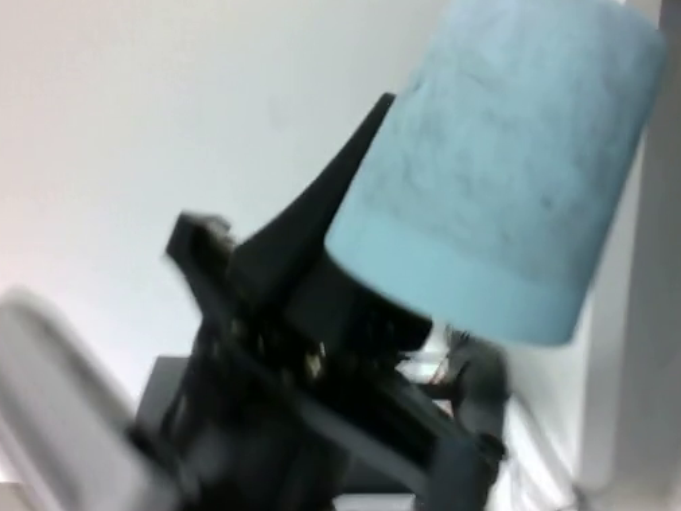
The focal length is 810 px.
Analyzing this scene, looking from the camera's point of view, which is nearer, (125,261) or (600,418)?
(600,418)

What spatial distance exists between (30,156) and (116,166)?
13.7cm

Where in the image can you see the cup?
[502, 145]

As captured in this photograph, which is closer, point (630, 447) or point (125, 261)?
point (630, 447)

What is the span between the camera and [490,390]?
37.99 inches

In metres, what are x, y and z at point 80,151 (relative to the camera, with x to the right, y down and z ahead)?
(-0.435, -0.174, 1.382)

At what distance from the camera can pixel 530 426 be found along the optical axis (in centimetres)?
86.6

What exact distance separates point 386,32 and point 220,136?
0.339 m

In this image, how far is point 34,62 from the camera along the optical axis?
1.341 meters

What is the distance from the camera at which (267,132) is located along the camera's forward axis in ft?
4.653

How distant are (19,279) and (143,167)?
0.943 ft

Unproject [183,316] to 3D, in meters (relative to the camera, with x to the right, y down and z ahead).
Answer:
(-0.282, 0.111, 1.467)

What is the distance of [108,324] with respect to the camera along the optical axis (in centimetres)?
145.3

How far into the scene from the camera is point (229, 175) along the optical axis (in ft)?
4.674

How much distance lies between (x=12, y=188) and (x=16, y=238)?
8.5 centimetres

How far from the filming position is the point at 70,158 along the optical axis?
1382 millimetres

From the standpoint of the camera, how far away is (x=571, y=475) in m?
0.768
